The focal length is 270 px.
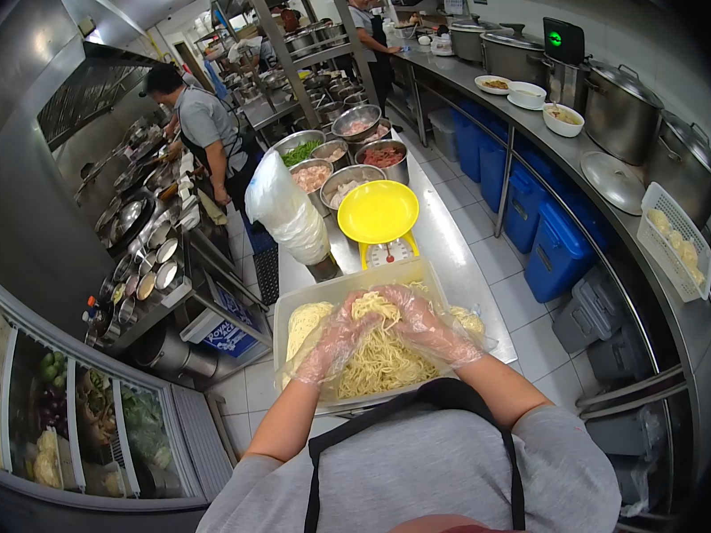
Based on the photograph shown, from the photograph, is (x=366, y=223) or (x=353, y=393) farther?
(x=366, y=223)

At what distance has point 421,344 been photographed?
0.393m

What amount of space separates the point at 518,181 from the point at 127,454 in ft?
6.740

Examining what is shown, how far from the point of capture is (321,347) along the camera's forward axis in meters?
0.399

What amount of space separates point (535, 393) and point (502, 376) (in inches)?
2.51

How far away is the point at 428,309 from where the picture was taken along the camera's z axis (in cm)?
40.4

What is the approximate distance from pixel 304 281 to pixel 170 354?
980 millimetres

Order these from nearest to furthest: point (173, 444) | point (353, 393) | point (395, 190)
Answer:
1. point (353, 393)
2. point (395, 190)
3. point (173, 444)

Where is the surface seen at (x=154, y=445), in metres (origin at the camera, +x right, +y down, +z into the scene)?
(-0.851, 0.775, 0.740)

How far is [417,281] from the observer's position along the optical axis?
0.599m

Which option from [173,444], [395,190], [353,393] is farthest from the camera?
[173,444]

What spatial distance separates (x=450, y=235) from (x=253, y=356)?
130.1 centimetres

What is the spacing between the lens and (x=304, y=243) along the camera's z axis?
527mm

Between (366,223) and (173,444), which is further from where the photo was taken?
(173,444)

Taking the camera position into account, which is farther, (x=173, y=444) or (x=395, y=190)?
(x=173, y=444)

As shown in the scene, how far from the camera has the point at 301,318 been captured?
527 millimetres

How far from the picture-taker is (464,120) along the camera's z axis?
1.429 m

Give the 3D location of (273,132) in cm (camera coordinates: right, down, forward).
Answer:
(-64.1, -108.5, 194.0)

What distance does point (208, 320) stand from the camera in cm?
107.7

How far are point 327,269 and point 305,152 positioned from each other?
0.603m

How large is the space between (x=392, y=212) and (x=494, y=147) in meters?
1.122

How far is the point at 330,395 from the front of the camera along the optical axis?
1.317ft

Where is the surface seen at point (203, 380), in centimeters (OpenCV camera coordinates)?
(-99.4, 75.4, 148.4)
